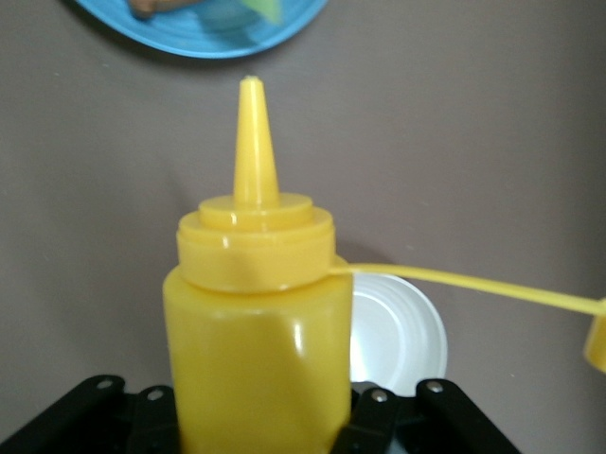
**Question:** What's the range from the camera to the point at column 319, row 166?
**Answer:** about 295 mm

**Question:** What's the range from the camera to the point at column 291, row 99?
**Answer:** about 278 mm

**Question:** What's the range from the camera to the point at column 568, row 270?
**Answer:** about 394 mm

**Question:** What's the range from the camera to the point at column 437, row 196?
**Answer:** about 330 mm

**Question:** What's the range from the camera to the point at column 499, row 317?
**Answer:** about 383 mm

